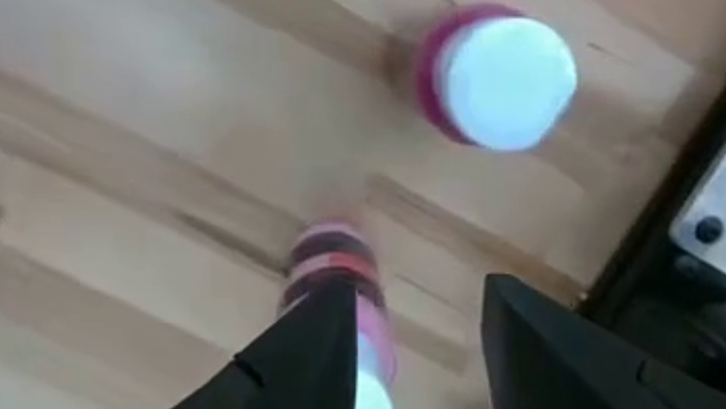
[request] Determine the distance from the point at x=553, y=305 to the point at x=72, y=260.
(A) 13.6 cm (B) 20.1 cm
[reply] B
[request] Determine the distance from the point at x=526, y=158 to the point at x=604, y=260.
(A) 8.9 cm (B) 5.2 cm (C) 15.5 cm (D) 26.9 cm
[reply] B
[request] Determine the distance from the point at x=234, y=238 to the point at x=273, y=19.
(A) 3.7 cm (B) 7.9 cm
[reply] B
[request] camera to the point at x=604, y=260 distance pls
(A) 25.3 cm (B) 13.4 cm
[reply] A
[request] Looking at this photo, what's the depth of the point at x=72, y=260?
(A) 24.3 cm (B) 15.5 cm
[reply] A
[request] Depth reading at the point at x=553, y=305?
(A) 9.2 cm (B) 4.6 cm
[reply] A
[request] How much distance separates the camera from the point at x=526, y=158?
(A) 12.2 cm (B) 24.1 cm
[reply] B
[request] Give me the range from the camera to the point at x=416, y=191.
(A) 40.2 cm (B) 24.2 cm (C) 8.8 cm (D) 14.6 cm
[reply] B
